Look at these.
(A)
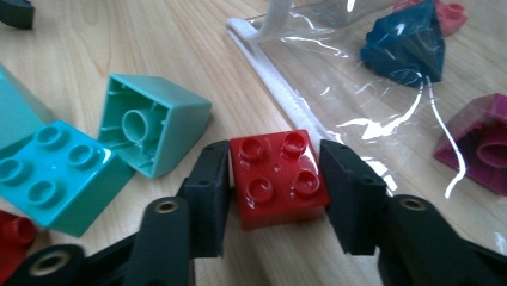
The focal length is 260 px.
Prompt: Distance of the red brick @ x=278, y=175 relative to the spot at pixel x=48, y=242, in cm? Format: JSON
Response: {"estimate_cm": 9.0}

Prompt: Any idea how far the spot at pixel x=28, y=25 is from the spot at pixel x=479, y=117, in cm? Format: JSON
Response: {"estimate_cm": 23.6}

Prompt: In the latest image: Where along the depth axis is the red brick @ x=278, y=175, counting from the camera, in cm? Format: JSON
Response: {"estimate_cm": 8.3}

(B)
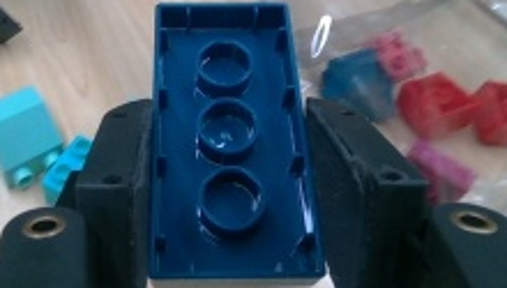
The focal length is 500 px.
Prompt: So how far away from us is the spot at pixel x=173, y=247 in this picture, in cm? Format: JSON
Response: {"estimate_cm": 8.5}

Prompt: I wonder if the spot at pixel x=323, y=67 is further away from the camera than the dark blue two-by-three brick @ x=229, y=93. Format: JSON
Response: {"estimate": true}

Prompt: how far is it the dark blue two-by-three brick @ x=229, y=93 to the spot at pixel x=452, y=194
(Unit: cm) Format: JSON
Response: {"estimate_cm": 18.6}

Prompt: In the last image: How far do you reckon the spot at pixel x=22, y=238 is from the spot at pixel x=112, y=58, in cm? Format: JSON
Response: {"estimate_cm": 25.3}

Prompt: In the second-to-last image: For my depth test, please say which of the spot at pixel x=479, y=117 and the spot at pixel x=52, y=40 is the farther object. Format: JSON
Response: {"estimate": "spot at pixel x=52, y=40"}

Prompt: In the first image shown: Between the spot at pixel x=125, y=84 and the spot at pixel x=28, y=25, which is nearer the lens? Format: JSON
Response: {"estimate": "spot at pixel x=125, y=84"}

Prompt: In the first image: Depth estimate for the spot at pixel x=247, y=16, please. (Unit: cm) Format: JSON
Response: {"estimate_cm": 17.1}

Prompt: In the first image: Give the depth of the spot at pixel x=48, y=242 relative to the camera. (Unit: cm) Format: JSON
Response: {"estimate_cm": 9.7}

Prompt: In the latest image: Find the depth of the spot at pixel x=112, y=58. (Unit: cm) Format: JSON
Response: {"estimate_cm": 29.7}

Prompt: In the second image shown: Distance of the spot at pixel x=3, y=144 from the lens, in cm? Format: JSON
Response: {"estimate_cm": 21.9}

